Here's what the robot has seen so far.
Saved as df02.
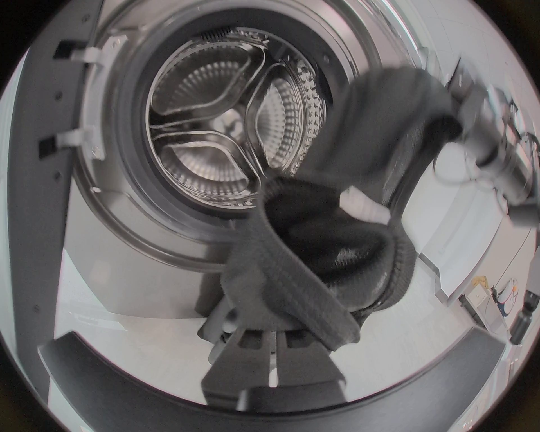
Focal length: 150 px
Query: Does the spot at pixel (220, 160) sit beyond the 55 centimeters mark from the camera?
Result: no
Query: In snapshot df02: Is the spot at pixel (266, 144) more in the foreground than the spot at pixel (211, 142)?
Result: no
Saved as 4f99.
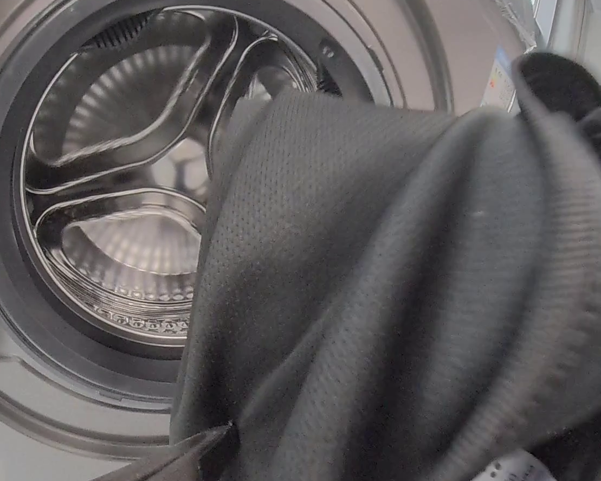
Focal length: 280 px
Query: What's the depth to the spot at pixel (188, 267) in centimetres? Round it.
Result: about 49 centimeters
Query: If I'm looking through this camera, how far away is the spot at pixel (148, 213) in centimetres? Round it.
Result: about 43 centimeters
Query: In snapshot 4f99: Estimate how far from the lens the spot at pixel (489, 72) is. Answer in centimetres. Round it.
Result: about 24 centimeters
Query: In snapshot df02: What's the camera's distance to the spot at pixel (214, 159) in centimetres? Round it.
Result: about 41 centimeters
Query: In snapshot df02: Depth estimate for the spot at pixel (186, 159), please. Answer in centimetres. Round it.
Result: about 38 centimeters
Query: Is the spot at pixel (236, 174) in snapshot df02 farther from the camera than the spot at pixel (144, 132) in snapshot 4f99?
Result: yes
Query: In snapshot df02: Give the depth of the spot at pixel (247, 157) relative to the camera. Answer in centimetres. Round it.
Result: about 44 centimeters
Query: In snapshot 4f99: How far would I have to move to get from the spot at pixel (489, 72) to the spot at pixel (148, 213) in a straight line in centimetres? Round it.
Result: about 49 centimeters
